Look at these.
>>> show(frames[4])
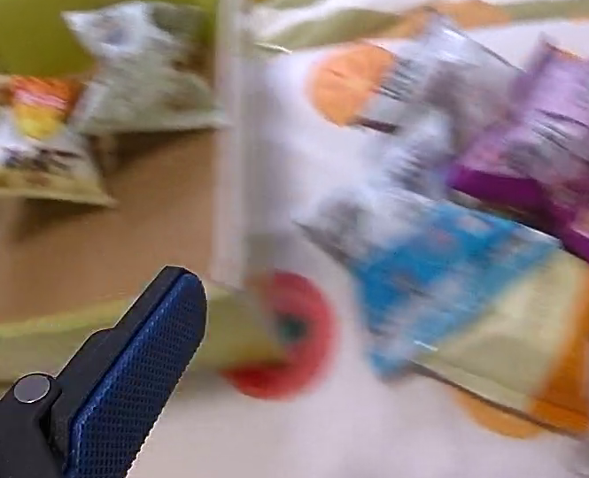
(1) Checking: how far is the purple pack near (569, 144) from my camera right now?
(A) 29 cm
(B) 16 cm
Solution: (A) 29 cm
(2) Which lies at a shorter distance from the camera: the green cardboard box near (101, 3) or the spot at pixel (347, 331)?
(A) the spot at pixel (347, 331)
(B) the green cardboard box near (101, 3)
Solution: (A) the spot at pixel (347, 331)
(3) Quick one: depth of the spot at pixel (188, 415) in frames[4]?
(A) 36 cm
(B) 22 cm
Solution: (A) 36 cm
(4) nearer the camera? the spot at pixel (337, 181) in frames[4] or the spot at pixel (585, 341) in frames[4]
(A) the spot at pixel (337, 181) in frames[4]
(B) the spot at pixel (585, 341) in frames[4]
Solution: (B) the spot at pixel (585, 341) in frames[4]
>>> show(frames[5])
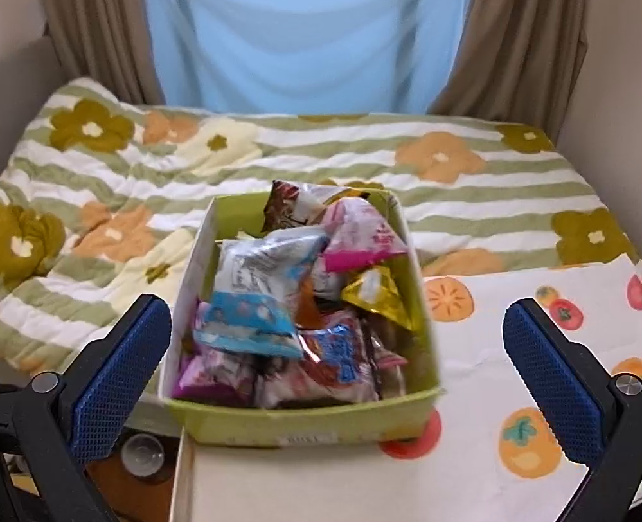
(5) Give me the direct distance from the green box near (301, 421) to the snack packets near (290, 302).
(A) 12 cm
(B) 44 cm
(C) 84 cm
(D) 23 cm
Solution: (A) 12 cm
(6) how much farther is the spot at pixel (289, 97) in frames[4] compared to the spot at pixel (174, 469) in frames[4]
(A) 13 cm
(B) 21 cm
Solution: (A) 13 cm
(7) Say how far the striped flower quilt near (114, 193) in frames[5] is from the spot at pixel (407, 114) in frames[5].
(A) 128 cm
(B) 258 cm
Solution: (A) 128 cm
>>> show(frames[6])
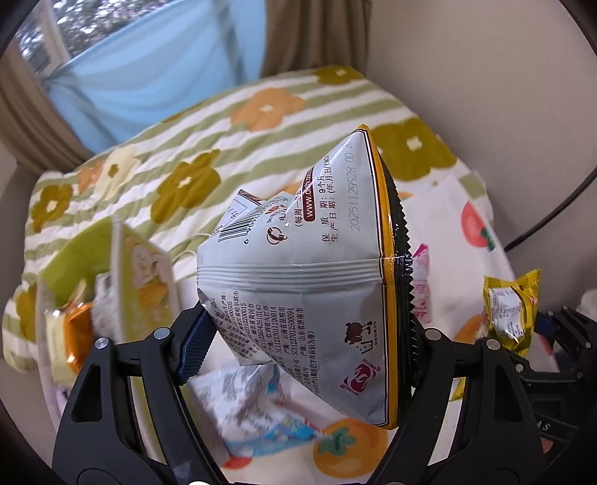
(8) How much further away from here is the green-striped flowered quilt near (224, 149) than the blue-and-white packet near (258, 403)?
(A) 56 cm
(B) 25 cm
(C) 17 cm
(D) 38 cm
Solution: (A) 56 cm
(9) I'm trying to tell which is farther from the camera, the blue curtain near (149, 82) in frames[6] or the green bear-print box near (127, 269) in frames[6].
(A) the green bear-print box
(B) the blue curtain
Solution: (B) the blue curtain
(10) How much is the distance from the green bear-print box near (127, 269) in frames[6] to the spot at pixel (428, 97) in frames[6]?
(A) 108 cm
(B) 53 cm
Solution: (A) 108 cm
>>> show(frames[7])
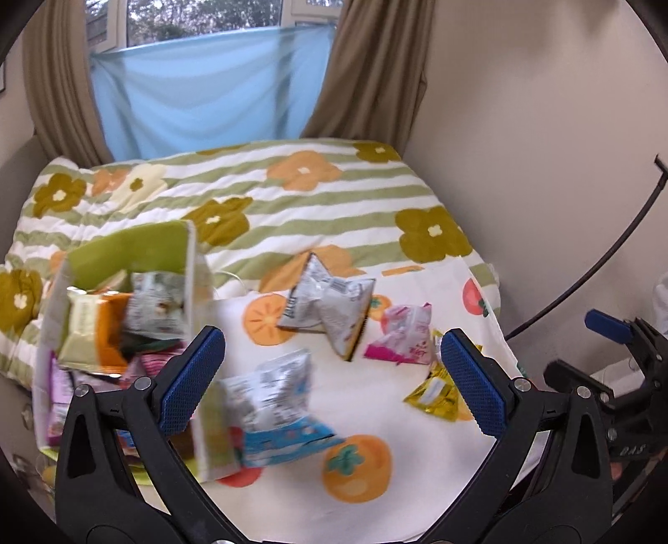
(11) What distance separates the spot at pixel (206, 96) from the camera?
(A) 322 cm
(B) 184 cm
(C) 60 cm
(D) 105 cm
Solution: (D) 105 cm
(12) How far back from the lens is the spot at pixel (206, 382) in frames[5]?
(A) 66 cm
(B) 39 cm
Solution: (B) 39 cm
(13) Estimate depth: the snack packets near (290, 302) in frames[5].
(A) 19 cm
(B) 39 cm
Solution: (B) 39 cm
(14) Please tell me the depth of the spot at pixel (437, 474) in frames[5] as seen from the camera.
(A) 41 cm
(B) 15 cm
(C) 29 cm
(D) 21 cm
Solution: (A) 41 cm
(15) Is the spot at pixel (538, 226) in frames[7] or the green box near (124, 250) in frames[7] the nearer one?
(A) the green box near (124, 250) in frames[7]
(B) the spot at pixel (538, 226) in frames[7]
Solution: (A) the green box near (124, 250) in frames[7]
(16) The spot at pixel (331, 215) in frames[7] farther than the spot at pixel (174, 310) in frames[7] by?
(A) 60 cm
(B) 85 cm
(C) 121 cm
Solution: (A) 60 cm
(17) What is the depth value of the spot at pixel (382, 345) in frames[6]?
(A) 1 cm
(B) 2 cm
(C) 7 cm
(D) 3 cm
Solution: (C) 7 cm
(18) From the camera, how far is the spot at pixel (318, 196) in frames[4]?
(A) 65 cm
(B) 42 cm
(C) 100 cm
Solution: (B) 42 cm
